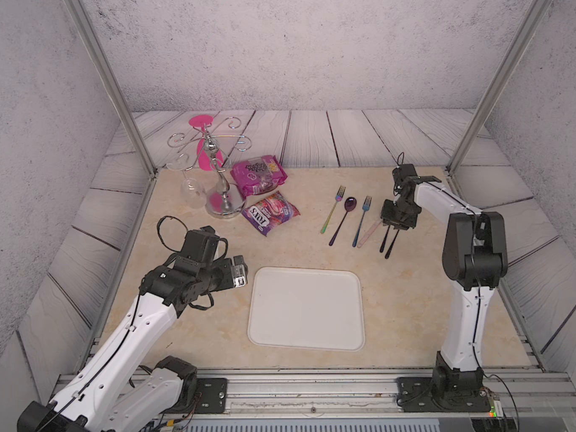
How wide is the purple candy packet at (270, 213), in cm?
14.3
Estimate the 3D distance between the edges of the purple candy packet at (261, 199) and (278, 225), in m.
0.11
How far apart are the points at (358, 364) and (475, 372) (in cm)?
26.1
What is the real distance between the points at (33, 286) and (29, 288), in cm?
1.2
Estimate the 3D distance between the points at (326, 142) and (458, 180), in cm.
54.5
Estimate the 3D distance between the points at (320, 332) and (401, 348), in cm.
20.7
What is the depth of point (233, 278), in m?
0.70
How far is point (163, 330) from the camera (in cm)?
51.0
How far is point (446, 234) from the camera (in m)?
0.61
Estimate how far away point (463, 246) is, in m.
0.58
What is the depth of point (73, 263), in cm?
82.3
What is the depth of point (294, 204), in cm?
112.5
